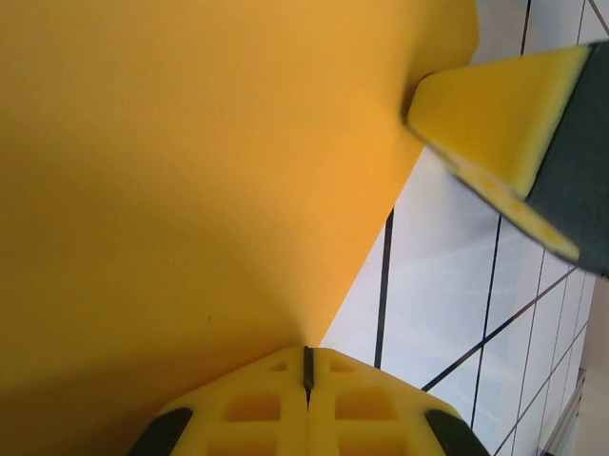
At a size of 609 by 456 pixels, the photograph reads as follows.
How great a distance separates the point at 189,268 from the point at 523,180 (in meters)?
0.078

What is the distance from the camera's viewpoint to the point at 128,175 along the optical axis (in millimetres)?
60

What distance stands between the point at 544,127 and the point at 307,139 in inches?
2.16

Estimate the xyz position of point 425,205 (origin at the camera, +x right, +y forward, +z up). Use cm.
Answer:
(4.3, 13.1, 0.9)

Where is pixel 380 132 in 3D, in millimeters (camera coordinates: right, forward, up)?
(22, 106, 27)

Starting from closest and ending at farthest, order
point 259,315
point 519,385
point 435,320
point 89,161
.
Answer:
point 89,161 → point 259,315 → point 435,320 → point 519,385

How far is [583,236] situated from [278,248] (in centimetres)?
7.3

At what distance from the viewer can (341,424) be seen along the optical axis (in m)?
0.060

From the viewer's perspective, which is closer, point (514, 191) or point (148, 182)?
point (148, 182)

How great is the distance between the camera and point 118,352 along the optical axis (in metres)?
0.064

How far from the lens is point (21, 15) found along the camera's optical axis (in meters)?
0.048

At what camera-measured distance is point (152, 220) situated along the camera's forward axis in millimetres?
65

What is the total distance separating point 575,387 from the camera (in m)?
0.499

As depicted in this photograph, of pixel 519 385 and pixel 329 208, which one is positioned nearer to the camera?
pixel 329 208

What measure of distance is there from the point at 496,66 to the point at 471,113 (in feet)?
0.040

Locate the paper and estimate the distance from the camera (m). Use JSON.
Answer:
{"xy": [191, 171], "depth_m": 0.068}

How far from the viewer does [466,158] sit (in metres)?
0.097

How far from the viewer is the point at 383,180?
110 mm
